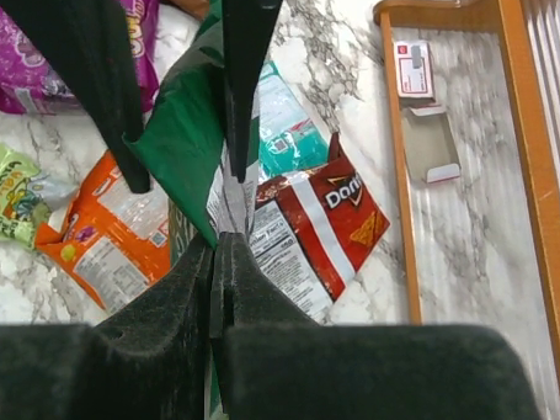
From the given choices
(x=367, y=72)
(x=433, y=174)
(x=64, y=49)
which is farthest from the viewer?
(x=367, y=72)

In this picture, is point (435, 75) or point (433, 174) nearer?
point (433, 174)

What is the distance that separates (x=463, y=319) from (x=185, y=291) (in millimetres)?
455

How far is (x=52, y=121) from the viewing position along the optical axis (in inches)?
18.20

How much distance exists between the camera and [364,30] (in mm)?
550

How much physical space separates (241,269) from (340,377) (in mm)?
77

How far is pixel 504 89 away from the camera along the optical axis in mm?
564

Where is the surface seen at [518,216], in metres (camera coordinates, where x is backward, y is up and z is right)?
(-0.530, -0.006, 0.251)

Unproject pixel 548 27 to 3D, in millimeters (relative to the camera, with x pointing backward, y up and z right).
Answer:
(-404, 150, 220)

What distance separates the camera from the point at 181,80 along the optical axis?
15.0 centimetres

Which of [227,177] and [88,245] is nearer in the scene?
[227,177]

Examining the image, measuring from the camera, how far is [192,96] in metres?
0.150

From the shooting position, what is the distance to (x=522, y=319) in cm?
50.5

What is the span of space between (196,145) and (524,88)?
0.321m

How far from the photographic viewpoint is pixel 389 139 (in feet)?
1.722

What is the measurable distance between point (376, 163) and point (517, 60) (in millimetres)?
172

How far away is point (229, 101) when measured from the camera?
0.501 feet

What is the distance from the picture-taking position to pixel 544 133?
14.55 inches

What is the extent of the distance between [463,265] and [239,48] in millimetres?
433

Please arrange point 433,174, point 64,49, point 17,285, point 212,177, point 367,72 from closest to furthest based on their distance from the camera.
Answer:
point 64,49 → point 212,177 → point 17,285 → point 433,174 → point 367,72

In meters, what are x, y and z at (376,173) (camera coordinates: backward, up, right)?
(-0.513, 0.039, 0.099)

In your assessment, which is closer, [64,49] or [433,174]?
[64,49]

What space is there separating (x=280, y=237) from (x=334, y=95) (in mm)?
188
